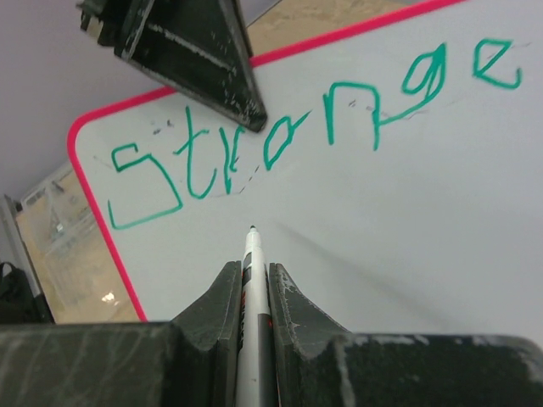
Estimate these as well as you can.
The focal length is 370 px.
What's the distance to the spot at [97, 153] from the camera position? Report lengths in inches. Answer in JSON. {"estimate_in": 9.5}
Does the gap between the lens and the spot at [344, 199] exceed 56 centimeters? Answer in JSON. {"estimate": false}
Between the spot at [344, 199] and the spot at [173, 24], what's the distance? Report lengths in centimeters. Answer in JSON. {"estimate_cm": 13.7}
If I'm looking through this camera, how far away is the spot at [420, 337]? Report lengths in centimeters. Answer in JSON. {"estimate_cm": 3.5}
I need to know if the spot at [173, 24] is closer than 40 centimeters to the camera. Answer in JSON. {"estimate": true}
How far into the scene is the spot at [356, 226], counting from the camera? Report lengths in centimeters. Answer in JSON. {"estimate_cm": 23.2}
